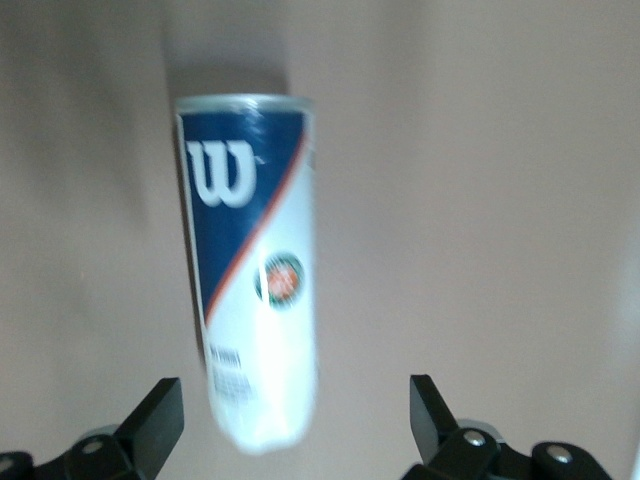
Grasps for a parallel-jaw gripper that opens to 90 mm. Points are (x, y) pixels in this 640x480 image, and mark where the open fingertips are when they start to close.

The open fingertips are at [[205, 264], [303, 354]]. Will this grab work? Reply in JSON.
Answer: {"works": false, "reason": "too_narrow"}

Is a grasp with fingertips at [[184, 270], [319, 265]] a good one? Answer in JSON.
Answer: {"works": true}

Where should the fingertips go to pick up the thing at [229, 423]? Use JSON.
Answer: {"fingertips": [[178, 283], [326, 270]]}

